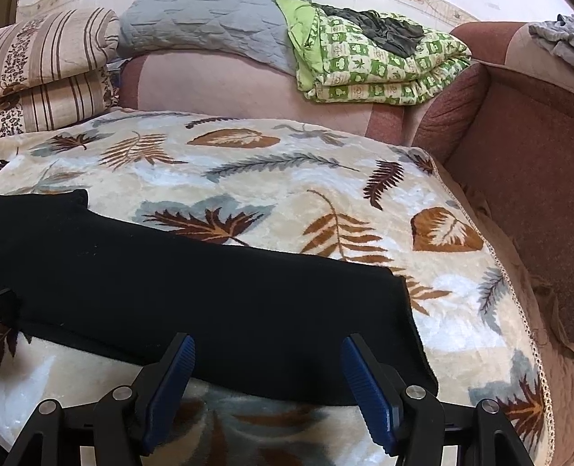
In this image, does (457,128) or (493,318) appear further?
(457,128)

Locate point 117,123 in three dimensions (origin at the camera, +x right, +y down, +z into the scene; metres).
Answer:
(-0.355, -0.248, 0.484)

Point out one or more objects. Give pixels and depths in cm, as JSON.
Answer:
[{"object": "black pants", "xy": [214, 289], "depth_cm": 18.6}]

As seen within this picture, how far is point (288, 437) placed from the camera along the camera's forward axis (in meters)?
0.13

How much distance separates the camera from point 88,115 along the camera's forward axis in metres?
0.49

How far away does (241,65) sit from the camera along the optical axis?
608 mm

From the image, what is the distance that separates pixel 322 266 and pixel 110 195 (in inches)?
9.79

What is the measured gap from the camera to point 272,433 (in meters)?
0.13

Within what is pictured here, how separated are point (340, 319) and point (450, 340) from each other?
107 mm

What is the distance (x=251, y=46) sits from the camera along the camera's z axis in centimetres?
57.9

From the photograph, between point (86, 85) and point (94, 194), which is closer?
point (94, 194)

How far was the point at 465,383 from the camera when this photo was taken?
0.532 feet

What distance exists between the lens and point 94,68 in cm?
40.8

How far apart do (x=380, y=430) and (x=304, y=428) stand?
0.09 meters

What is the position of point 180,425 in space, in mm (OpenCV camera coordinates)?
(-59, 107, 120)

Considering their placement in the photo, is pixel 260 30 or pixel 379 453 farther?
pixel 260 30

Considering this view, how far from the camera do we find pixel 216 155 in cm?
40.6

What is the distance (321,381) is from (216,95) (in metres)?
0.69
